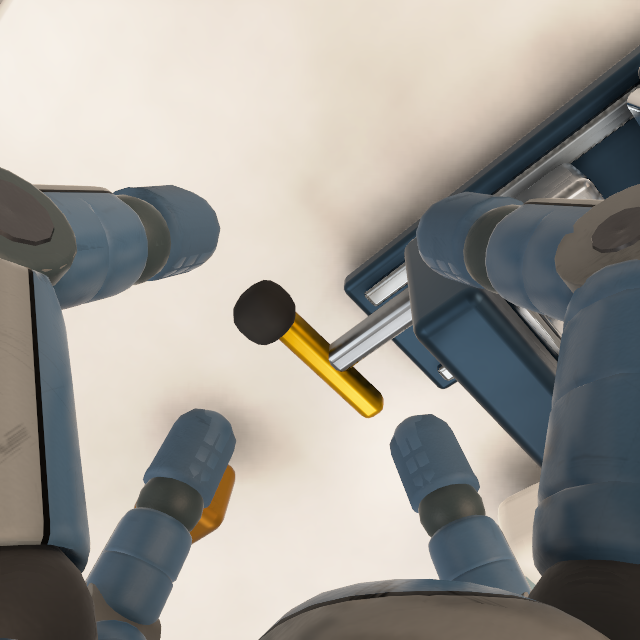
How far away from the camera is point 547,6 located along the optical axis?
26.0 centimetres

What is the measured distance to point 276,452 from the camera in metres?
0.426

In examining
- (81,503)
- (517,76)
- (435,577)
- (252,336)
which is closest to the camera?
(81,503)

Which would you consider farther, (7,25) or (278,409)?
(278,409)

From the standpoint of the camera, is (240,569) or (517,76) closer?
(517,76)

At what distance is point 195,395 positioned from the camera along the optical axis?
1.325 feet

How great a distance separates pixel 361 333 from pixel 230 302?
0.139 metres

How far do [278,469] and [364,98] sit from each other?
11.37 inches

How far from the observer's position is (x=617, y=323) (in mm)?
65

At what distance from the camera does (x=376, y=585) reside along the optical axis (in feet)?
0.126

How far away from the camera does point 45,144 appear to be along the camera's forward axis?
1.040 ft

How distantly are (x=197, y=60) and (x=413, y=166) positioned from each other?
131mm

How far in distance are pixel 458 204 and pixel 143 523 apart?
11.4 centimetres

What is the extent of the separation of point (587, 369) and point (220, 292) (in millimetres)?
310

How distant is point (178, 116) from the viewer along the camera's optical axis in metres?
0.302

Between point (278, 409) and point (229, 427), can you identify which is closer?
point (229, 427)

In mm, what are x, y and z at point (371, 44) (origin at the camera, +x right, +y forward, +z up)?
(27, 275, 142)

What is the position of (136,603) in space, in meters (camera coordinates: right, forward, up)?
(-0.045, 0.131, -0.070)

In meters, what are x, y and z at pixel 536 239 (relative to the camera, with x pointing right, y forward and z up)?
(0.037, 0.092, 0.014)

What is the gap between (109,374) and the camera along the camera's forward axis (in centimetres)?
40.1

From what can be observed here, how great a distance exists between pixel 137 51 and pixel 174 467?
0.236 meters

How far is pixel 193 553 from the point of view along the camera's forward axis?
0.501 meters

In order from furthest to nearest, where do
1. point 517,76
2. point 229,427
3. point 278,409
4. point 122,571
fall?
1. point 278,409
2. point 517,76
3. point 229,427
4. point 122,571
